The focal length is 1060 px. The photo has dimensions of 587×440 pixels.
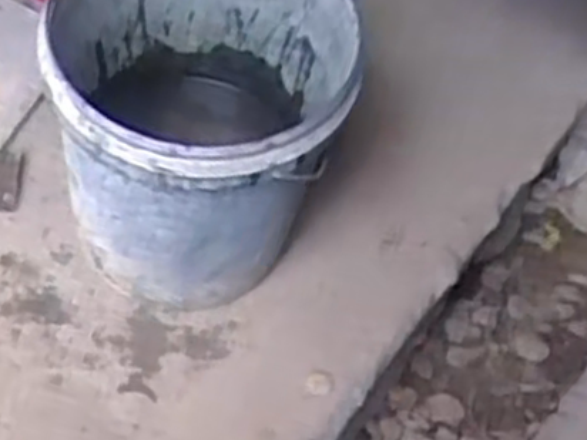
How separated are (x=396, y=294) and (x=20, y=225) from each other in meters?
0.474

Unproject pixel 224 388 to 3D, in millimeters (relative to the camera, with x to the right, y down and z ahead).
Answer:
(-81, 195, 1222)

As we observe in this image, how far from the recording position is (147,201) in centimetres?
102.5

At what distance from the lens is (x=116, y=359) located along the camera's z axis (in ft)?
4.015

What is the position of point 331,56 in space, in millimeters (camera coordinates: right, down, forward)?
(38, -173, 1134)

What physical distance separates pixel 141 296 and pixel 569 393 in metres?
0.611

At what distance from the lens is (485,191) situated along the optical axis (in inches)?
59.20

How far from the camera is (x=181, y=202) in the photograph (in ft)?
3.276

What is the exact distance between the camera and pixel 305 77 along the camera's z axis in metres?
1.191

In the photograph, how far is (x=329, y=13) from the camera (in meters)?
1.091

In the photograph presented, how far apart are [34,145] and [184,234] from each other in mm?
348

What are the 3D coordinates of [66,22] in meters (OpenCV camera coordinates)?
(-0.235, -0.205, 1.076)

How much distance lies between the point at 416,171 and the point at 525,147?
191 millimetres

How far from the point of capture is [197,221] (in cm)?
104.4

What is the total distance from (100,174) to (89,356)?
29.2cm

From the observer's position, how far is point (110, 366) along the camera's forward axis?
1219 mm

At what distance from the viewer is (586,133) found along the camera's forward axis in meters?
1.631
